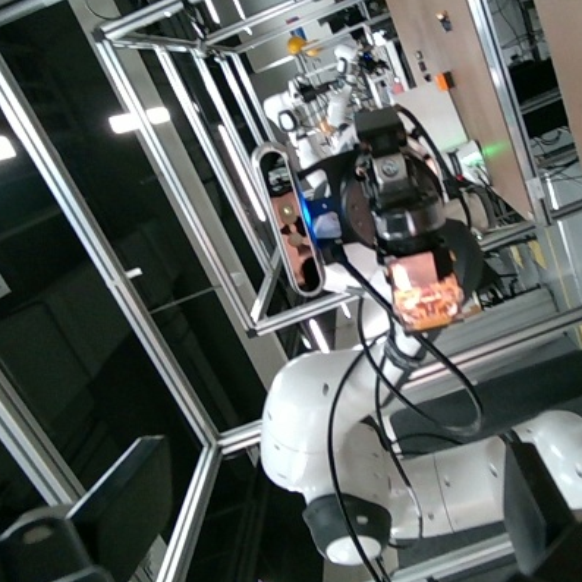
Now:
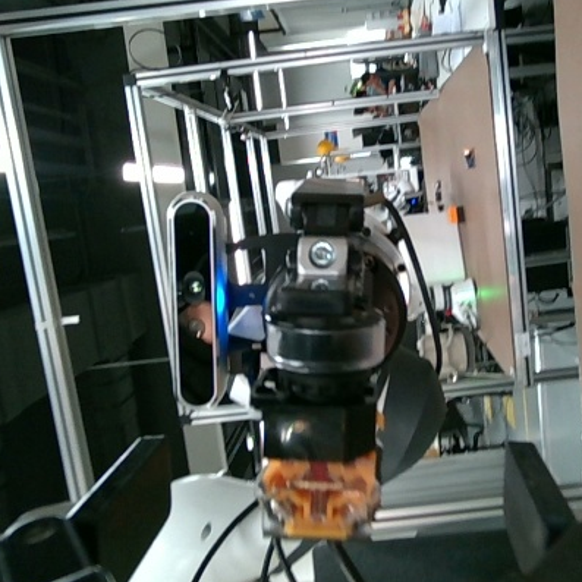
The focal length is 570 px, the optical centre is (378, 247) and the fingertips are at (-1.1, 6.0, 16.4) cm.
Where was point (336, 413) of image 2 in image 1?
[427, 256]
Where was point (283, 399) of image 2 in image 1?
[394, 257]
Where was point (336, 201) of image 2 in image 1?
[386, 130]
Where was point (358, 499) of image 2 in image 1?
[451, 300]
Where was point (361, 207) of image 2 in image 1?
[404, 128]
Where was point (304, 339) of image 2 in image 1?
[399, 220]
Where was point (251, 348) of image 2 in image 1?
[335, 243]
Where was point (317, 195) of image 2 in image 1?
[374, 130]
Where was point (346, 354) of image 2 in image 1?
[426, 222]
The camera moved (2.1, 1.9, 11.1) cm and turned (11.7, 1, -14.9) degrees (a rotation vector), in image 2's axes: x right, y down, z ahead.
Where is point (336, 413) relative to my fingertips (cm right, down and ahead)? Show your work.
In image 1: (427, 256)
Lens distortion: small
Without the rotation = (427, 256) rotated by (-11.7, -1, 14.9) degrees = (399, 385)
Shift in x = 399 - 336 = 63 px
Pixels from centre = 399 - 378 = 21 px
Depth = (focal length × move right - pixels from centre × move ahead) / shift = (570 × 2.1 - 21 × 11.1) / 63 = (1197 - 233.1) / 63 = 963.9 / 63 = 15.3 cm
Right of the camera = (x - centre x) × depth / focal length = (336 - 378) × 15.3 / 570 = -1.1 cm
Down from the camera = (y - centre y) × depth / focal length = (413 - 247) × 15.3 / 570 = 4.5 cm
Offset = (right, down, depth) - fingertips = (-1.1, 4.5, 15.3) - (-1.1, 6.0, 16.4) = (0.0, -1.5, -1.1) cm
Between the fingers? maybe
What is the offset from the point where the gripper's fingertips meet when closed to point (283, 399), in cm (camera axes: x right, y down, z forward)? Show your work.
In image 1: (394, 257)
Lens distortion: small
Without the rotation = (394, 257) rotated by (-11.7, -1, 14.9) degrees = (366, 377)
Shift in x = 366 - 283 = 83 px
Pixels from centre = 366 - 378 = -12 px
Depth = (focal length × move right - pixels from centre × move ahead) / shift = (570 × 2.1 - (-12) × 11.1) / 83 = (1197 - (-133.2)) / 83 = 1330.2 / 83 = 16.0 cm
Right of the camera = (x - centre x) × depth / focal length = (283 - 378) × 16.0 / 570 = -2.7 cm
Down from the camera = (y - centre y) × depth / focal length = (399 - 247) × 16.0 / 570 = 4.3 cm
Offset = (right, down, depth) - fingertips = (-2.7, 4.3, 16.0) - (-1.1, 6.0, 16.4) = (-1.6, -1.7, -0.4) cm
Between the fingers? maybe
